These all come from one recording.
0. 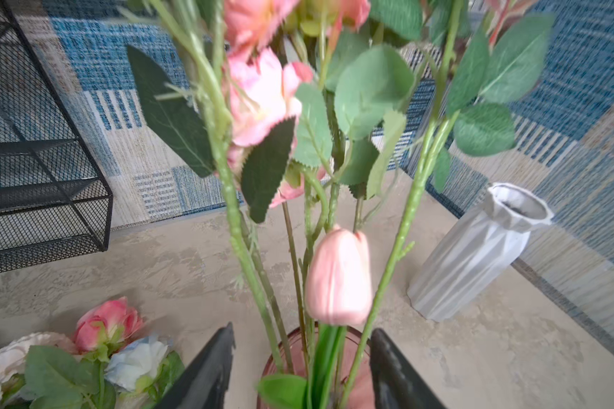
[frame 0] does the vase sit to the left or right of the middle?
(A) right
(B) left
A
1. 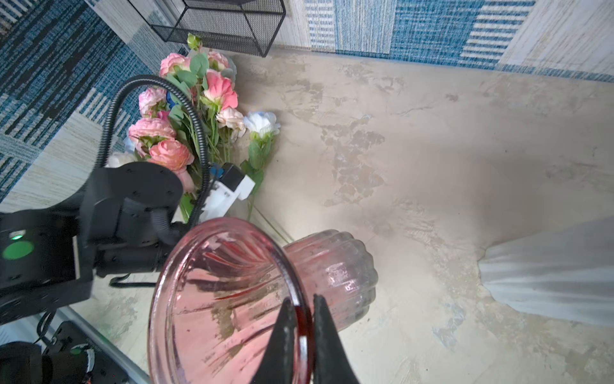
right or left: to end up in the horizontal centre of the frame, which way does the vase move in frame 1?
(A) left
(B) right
B
